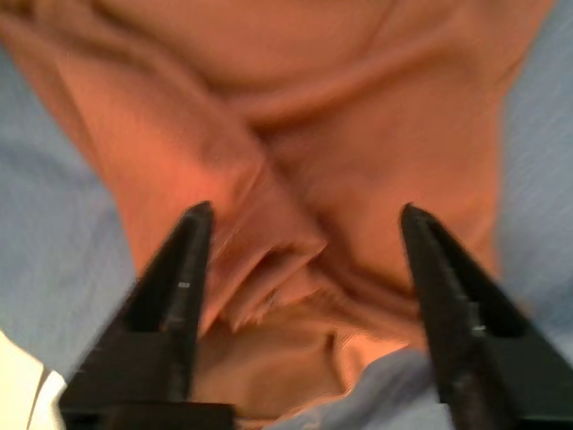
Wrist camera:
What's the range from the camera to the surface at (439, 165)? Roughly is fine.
The camera sees the surface at (439, 165) at a depth of 15 centimetres.

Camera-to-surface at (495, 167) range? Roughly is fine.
Along the camera's viewing axis, the surface at (495, 167) is 15 centimetres out.

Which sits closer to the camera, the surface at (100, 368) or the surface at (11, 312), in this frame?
Between the surface at (100, 368) and the surface at (11, 312), the one closer to the camera is the surface at (100, 368).

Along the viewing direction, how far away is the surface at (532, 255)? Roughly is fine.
The surface at (532, 255) appears at a camera distance of 16 centimetres.

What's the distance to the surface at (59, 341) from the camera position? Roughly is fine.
The distance from the camera to the surface at (59, 341) is 21 centimetres.

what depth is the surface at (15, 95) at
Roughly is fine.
In this image, the depth of the surface at (15, 95) is roughly 17 centimetres.

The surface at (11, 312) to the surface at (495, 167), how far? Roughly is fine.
The surface at (11, 312) and the surface at (495, 167) are 26 centimetres apart.

